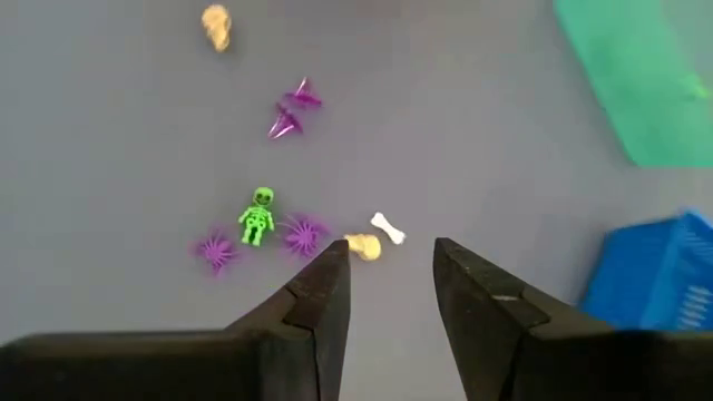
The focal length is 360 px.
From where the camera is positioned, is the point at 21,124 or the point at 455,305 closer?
the point at 455,305

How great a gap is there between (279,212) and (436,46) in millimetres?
164

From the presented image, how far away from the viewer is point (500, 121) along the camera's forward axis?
27.6 centimetres

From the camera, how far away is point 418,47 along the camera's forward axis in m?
0.260

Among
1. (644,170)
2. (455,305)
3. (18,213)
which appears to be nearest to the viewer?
(455,305)

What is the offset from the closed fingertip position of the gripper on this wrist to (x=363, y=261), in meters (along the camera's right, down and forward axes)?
(-0.007, 0.021, 0.130)

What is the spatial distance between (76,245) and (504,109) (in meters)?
0.292

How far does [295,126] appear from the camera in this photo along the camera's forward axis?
0.747ft

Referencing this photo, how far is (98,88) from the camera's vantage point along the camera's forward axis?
202 millimetres

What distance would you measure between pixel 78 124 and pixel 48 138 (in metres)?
0.016

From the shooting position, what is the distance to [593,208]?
297 mm

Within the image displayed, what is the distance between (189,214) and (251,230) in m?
0.037

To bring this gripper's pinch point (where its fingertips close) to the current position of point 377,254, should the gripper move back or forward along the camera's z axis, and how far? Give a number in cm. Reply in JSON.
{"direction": "forward", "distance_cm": 12.3}

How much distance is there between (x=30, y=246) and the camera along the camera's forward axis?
189 millimetres

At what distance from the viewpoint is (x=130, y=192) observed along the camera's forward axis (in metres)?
0.204

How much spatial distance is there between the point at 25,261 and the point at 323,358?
0.208 metres

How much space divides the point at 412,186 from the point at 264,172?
10.0 centimetres

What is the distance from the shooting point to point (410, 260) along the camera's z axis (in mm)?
248

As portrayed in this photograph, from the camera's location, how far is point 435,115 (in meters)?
0.260

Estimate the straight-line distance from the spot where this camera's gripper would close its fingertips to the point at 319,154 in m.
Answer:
0.139

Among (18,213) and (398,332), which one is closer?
(18,213)

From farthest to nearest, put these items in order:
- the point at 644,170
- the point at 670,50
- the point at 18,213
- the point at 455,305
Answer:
the point at 644,170
the point at 670,50
the point at 18,213
the point at 455,305

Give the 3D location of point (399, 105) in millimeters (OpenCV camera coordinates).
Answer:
(29, -66, 253)

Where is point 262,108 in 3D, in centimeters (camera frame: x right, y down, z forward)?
(-5.9, -5.7, 22.7)

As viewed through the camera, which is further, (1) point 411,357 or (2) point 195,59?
(1) point 411,357

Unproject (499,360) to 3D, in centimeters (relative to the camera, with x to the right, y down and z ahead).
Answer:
(2.6, 3.0, 6.7)

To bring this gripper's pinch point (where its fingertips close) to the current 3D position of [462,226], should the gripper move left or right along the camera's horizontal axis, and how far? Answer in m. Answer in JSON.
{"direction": "right", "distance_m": 0.065}
